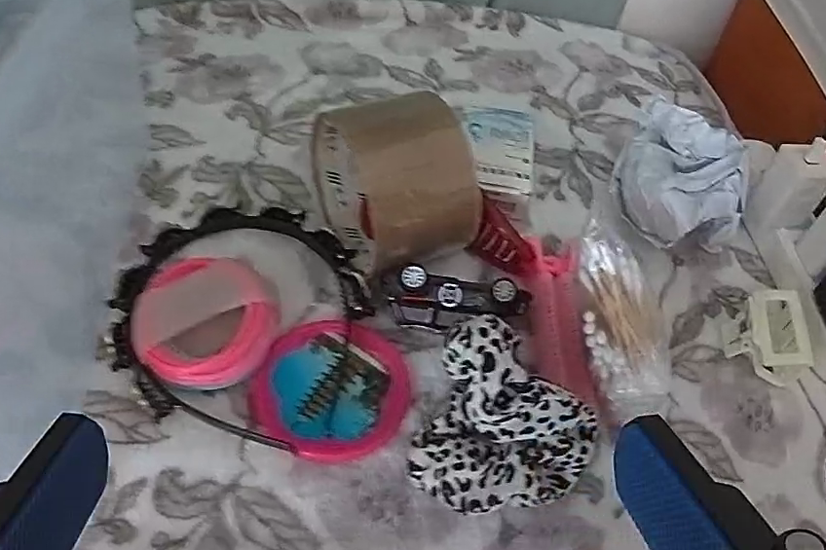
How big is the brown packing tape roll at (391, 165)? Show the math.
Actual span ≈ 7.5 cm
Edges: (379, 101), (413, 258)
Span in pixels = √((413 − 379)² + (258 − 101)²) = 161 px
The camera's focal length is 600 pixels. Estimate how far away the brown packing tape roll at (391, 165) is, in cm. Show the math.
Depth = focal length × actual span ÷ span in pixels = 600 × 7.5 ÷ 161 = 28.0 cm
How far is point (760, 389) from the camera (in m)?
0.27
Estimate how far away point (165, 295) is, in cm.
27.0
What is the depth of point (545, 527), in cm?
23.1
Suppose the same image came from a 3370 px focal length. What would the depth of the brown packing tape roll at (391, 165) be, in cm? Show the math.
Depth = focal length × actual span ÷ span in pixels = 3370 × 7.5 ÷ 161 = 157.0 cm
